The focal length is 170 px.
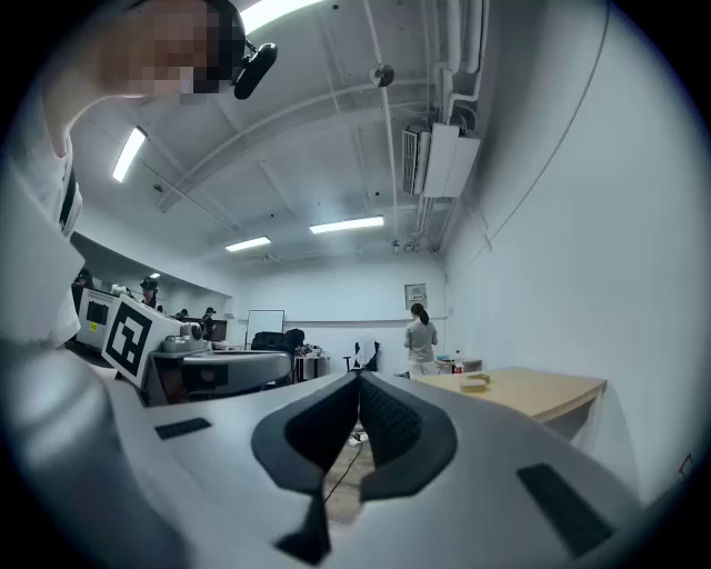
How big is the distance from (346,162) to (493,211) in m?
2.095

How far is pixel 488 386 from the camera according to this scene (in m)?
0.861

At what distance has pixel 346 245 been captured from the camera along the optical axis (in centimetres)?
368.6

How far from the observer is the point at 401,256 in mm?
3807

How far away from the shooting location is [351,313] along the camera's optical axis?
12.089ft

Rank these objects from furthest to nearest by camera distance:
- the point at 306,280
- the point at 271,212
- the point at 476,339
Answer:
the point at 306,280
the point at 271,212
the point at 476,339

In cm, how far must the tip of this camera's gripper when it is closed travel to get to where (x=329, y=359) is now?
349.8

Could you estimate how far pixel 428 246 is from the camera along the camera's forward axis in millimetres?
3646

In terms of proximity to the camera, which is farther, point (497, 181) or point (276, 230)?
point (276, 230)

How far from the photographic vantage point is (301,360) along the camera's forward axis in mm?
3085

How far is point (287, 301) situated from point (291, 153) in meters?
3.220

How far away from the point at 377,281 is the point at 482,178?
8.981ft

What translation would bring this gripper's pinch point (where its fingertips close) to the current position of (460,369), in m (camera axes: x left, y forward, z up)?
(-0.864, 1.098, -0.637)

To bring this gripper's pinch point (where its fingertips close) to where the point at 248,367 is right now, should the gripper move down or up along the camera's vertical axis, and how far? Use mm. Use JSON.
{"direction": "down", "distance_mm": 27}

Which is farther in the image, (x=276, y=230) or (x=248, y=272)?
(x=248, y=272)

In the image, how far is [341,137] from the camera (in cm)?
176.2

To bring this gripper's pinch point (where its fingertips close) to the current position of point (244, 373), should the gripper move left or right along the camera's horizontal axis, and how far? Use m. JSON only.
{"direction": "left", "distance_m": 0.106}

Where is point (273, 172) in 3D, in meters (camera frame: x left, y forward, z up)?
(1.341, 2.178, 1.817)

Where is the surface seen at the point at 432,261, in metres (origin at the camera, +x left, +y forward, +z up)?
(-1.695, 3.631, 0.594)

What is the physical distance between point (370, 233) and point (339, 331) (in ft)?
7.466

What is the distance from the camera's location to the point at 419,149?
143.9cm

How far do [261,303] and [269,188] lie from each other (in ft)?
9.768

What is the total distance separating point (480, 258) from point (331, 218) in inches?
106.17

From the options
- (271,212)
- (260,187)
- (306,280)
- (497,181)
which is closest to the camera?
(497,181)

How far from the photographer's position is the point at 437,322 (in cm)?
327.3

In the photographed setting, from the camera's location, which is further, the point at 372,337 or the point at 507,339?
the point at 372,337

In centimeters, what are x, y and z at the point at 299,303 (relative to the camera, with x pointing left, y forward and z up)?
(145.5, 396.6, -40.1)
